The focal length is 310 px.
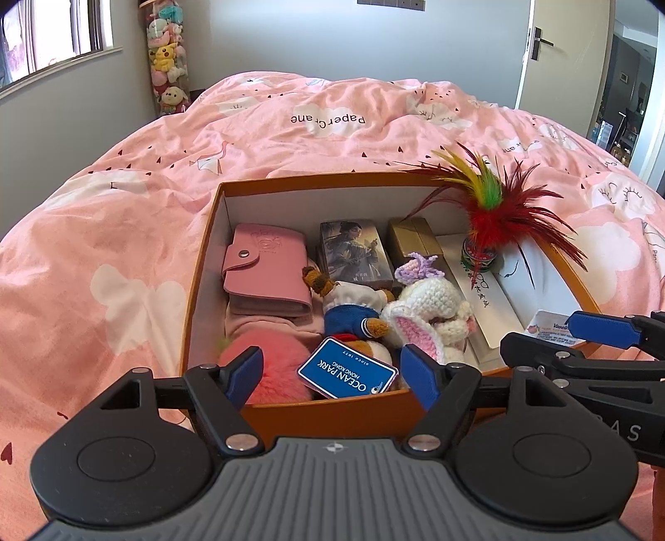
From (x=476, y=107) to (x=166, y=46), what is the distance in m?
1.926

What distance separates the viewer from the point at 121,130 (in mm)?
1465

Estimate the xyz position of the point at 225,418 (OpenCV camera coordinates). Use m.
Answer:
(-0.027, 0.035, 0.068)

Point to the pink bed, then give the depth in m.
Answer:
(104, 233), 0.295 m

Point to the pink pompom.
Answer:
(270,362)

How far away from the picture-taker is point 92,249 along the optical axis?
10.69 inches

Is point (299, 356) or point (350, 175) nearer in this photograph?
point (299, 356)

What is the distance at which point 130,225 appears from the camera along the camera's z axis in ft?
1.076

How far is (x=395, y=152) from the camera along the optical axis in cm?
55.9

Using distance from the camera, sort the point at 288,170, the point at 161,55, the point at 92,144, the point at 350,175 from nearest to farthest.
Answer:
the point at 350,175 → the point at 288,170 → the point at 92,144 → the point at 161,55

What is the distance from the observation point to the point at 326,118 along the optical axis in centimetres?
64.7

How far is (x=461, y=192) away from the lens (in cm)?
29.2

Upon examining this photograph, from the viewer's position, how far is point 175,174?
0.515 m

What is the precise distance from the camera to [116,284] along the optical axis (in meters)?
0.269

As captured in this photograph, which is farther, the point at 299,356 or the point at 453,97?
the point at 453,97

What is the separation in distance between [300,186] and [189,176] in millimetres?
315

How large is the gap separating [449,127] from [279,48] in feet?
5.182

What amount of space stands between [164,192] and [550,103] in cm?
244.9

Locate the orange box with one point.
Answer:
(200, 266)

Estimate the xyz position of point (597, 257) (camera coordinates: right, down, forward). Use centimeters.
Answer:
(30.1, -2.3, 25.8)
